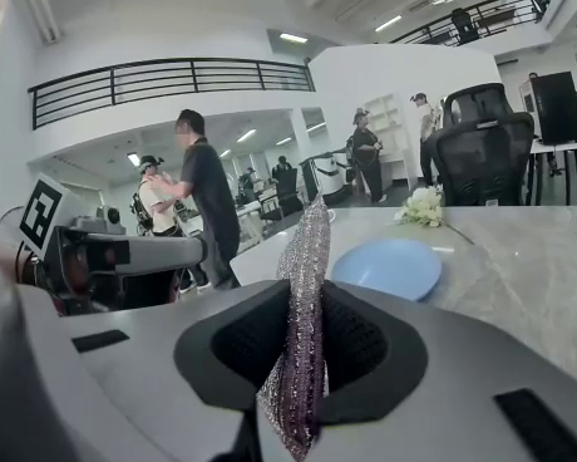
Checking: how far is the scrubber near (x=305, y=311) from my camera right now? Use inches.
4 in.
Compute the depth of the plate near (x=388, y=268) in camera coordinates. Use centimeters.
45 cm.
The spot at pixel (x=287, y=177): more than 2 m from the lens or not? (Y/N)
Y.
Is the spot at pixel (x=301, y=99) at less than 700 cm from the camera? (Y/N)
Y.
